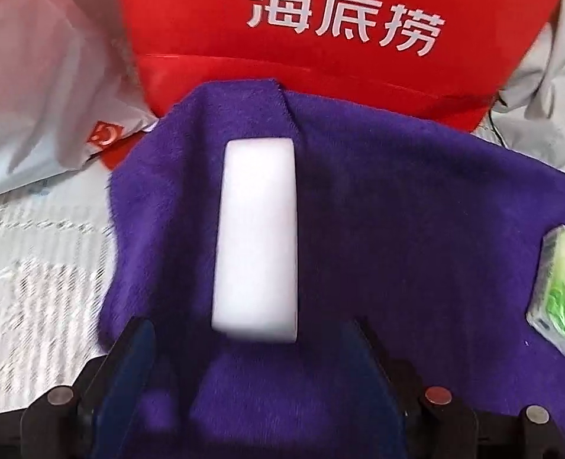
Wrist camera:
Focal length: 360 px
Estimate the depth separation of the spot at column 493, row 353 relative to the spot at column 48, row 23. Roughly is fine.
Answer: 5 cm.
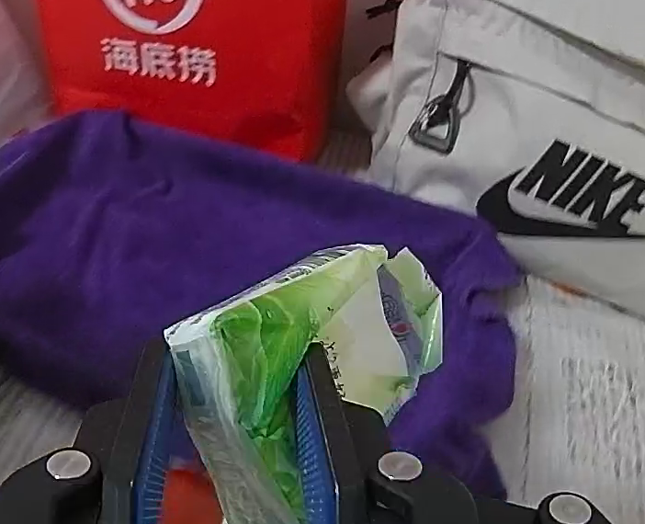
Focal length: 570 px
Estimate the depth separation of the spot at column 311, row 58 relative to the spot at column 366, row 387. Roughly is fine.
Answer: 24 cm.
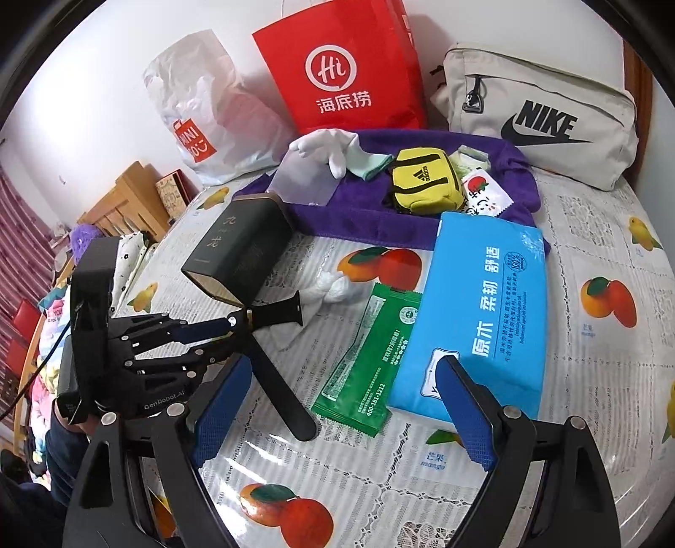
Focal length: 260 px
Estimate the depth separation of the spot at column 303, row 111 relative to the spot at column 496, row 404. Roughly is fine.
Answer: 31 cm.
